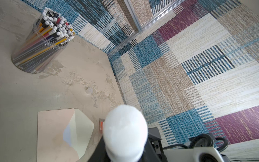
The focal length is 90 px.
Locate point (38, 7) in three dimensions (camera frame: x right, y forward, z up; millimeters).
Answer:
(-422, 445, 326)

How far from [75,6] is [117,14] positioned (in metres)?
0.27

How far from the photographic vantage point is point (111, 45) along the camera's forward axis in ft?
2.85

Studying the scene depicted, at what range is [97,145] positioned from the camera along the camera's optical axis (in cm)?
7.1

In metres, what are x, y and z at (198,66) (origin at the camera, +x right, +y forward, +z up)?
(0.486, 0.591, 0.073)

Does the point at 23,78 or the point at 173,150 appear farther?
the point at 23,78

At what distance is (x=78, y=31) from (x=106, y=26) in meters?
0.20

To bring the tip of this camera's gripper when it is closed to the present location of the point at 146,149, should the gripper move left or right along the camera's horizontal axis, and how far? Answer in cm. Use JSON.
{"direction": "right", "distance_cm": 1.8}

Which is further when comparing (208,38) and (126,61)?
(126,61)

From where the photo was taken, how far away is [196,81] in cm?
58.7

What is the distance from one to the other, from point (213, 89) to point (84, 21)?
0.90m

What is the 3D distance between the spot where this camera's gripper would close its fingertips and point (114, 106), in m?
0.53

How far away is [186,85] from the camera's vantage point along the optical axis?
0.61 meters

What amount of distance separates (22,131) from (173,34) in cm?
89.8

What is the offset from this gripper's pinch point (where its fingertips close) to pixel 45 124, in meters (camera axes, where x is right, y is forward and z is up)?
(-0.234, 0.176, -0.078)

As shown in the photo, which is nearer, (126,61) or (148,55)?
(148,55)

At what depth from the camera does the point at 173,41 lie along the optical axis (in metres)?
0.69

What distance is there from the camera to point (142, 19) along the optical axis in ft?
2.42

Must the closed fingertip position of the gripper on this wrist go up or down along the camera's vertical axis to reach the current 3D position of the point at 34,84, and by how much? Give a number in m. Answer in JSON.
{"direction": "up", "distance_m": 0.031}

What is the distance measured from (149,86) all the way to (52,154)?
24.91 inches

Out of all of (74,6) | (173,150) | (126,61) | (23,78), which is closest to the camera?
(173,150)

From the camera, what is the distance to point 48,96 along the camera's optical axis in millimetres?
312

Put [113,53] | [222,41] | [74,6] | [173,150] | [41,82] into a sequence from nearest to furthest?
[173,150] < [41,82] < [74,6] < [222,41] < [113,53]

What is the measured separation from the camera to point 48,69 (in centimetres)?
35.0

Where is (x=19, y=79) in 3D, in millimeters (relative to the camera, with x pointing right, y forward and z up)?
(-308, 267, -3)

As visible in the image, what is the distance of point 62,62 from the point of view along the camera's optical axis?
1.366 feet

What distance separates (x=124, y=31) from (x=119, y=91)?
495 mm
